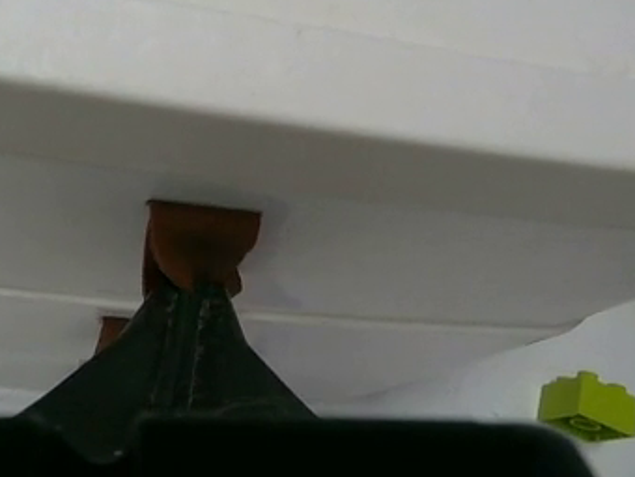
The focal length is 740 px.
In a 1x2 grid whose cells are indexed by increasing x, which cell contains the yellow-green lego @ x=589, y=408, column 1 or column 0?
column 1
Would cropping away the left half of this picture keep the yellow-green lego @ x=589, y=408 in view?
yes
